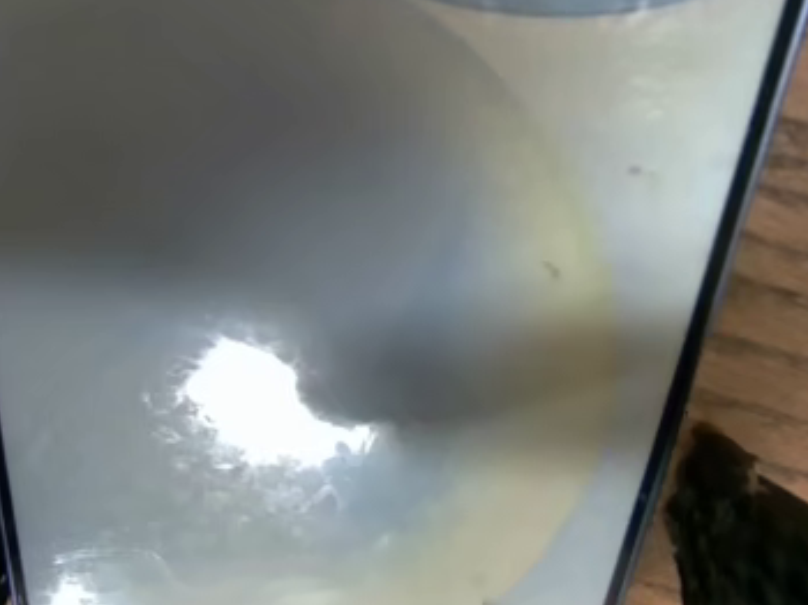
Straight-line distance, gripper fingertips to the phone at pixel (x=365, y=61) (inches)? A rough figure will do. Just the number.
2
